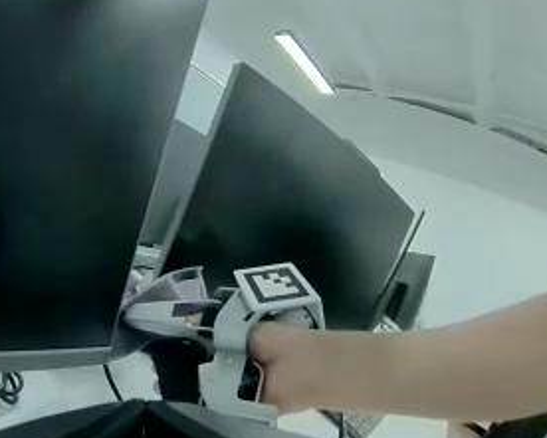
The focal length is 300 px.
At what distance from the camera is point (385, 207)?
0.617 metres

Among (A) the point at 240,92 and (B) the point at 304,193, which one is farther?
(B) the point at 304,193

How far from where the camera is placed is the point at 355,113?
15.972 feet

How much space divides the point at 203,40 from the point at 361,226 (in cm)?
335.1

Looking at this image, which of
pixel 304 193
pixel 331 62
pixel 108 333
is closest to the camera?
pixel 108 333

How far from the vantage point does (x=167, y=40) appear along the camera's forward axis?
19.8cm

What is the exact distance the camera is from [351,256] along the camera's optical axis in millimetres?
582

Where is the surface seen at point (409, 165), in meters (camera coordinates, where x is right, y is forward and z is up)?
(1.880, 4.385, 0.731)

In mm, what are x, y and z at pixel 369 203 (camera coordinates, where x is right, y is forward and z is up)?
(171, 572, 29)

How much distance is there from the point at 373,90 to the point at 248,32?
2058mm

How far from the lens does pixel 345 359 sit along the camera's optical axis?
0.762 feet

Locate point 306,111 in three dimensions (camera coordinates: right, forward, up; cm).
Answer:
(4.7, 40.7, 13.7)

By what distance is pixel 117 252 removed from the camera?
0.646ft

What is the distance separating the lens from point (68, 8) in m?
0.130

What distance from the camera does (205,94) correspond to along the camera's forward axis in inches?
132.77

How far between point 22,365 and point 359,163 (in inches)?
20.61

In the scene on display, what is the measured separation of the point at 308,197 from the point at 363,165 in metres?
0.138

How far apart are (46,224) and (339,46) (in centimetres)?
456.3

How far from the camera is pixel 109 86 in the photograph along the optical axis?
166mm

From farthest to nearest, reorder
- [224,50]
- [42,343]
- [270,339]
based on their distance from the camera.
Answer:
[224,50], [270,339], [42,343]

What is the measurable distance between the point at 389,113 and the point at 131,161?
200.05 inches

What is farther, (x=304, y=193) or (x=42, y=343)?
(x=304, y=193)

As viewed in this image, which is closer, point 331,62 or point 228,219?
point 228,219
